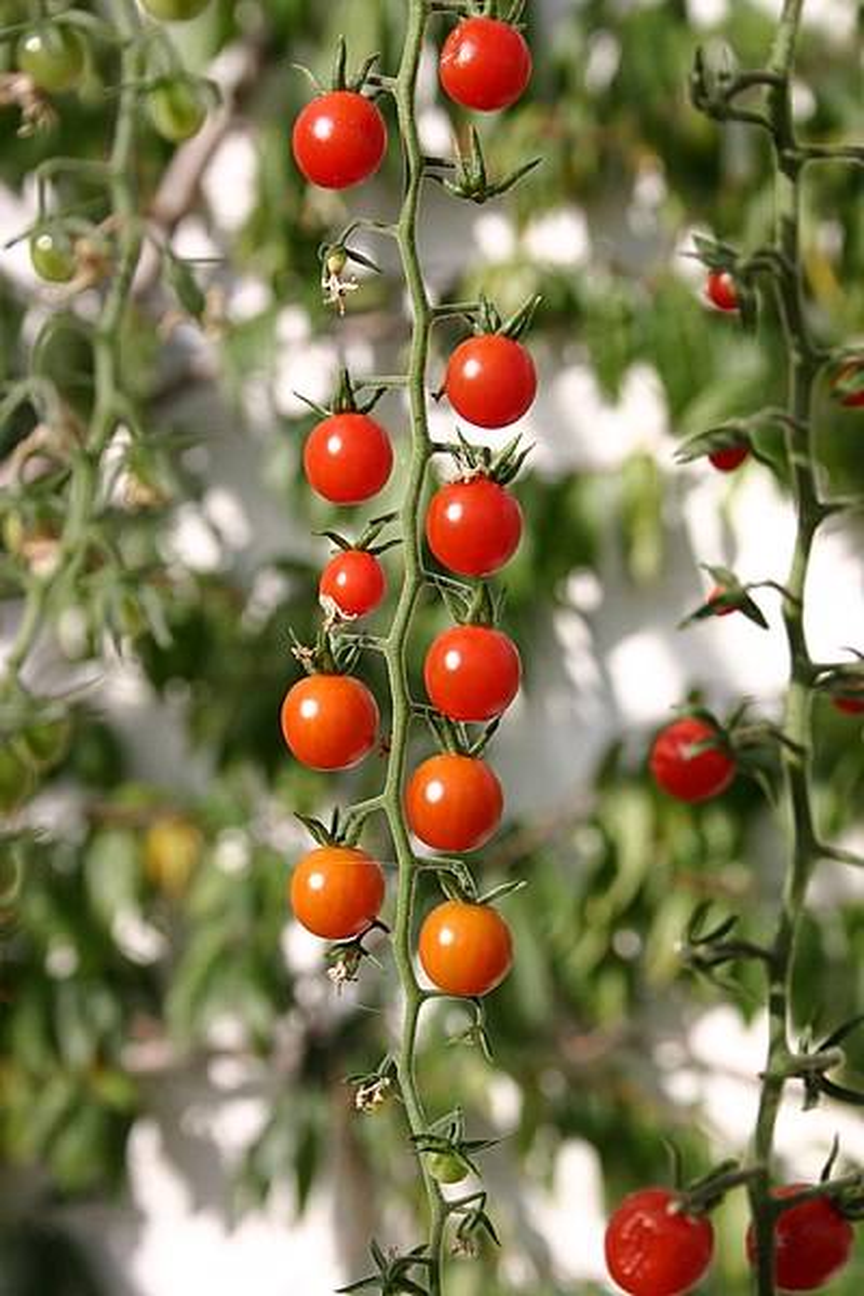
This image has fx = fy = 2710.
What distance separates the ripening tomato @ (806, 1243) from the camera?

About 65.4 centimeters.

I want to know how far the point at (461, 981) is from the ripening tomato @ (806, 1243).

About 11.9 centimeters.

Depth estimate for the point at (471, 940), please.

About 60.8 centimeters.

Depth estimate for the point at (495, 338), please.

About 63.1 centimeters.

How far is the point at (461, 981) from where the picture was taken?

About 60.6 centimeters.

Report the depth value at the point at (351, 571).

About 62.2 centimeters.

